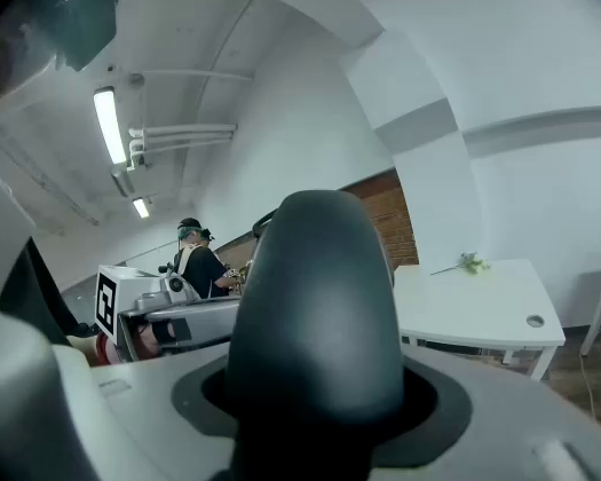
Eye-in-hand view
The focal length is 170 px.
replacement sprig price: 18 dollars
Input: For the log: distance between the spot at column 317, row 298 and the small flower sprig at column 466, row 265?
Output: Taking depth into account, the spot at column 317, row 298 and the small flower sprig at column 466, row 265 are 103 cm apart.
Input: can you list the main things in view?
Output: big dark rounded object, white table, green sprig, person, ceiling lights, pipes, brick patch, black and white marker
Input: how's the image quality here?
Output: it's a bit soft and grainy, with strong wide-angle distortion.
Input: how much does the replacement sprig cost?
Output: 18 dollars
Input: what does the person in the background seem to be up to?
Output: working with some equipment, hard to tell exactly
